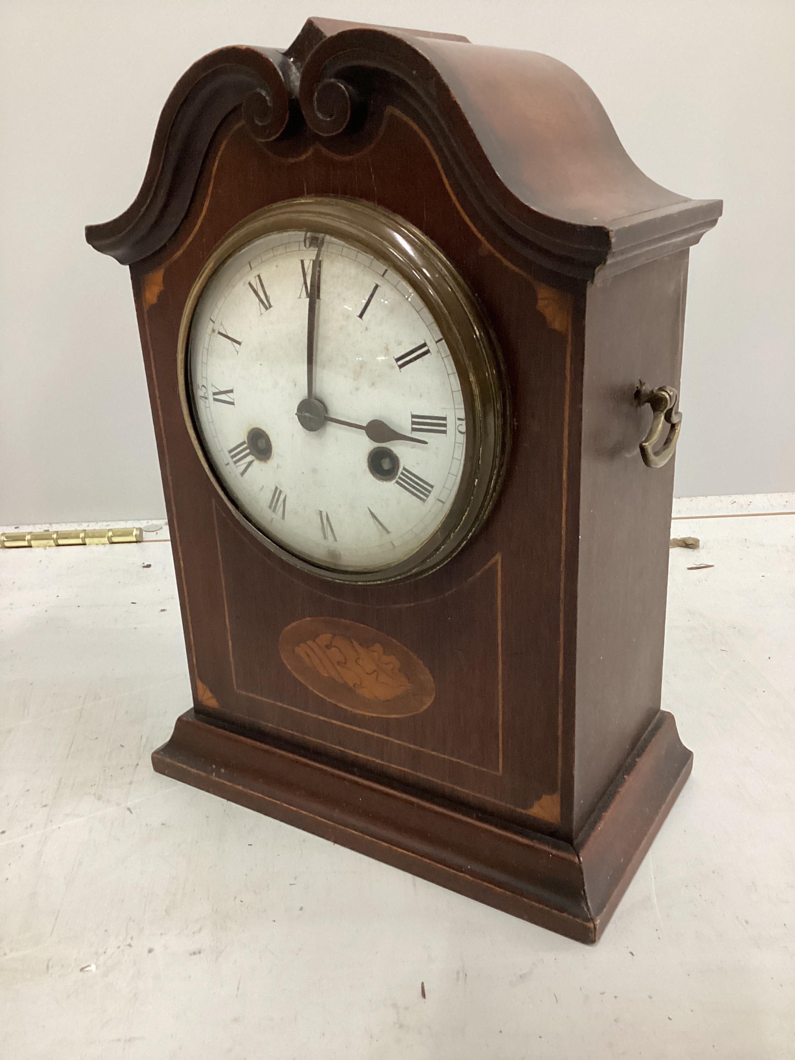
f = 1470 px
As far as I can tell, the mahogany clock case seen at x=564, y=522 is 47.7 centimetres from the camera.
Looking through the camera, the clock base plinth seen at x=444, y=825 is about 53.7 centimetres away.
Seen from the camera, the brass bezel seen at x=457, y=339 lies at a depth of 46.0 centimetres.
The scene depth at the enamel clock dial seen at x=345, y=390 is 49.0 centimetres.
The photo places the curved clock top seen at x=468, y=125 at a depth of 44.5 centimetres.
